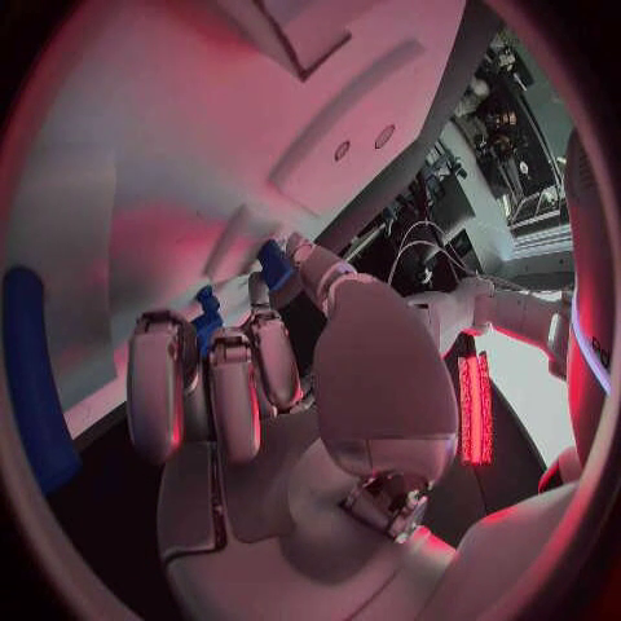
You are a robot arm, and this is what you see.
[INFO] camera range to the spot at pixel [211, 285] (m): 0.128
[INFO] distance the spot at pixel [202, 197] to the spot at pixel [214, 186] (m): 0.006
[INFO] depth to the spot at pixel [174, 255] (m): 0.071
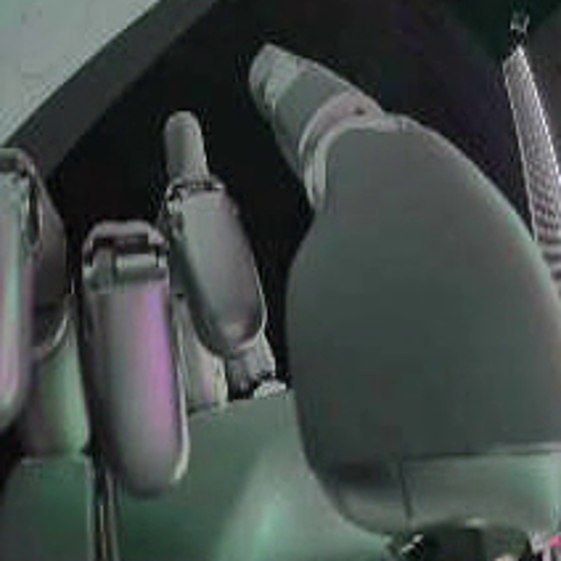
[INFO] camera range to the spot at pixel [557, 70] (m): 1.776
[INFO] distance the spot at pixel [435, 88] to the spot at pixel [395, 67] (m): 0.293
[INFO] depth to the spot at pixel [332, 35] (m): 1.151
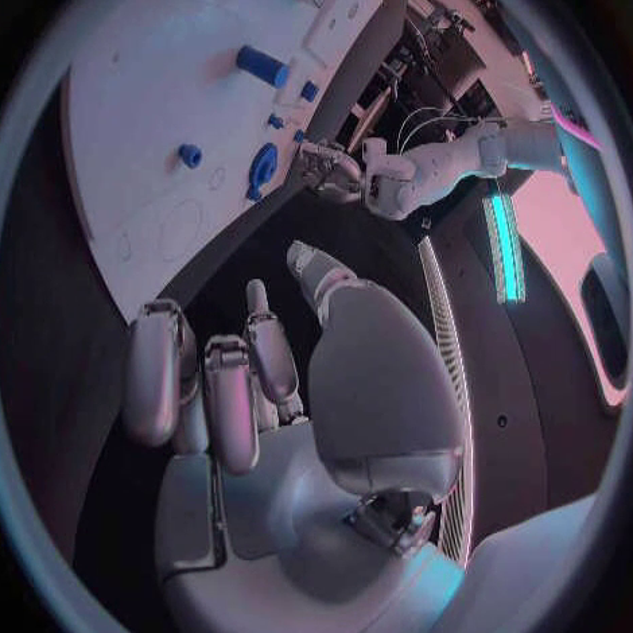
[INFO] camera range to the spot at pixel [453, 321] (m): 1.555
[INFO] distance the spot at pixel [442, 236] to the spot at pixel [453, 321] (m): 1.184
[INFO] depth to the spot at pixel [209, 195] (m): 0.173
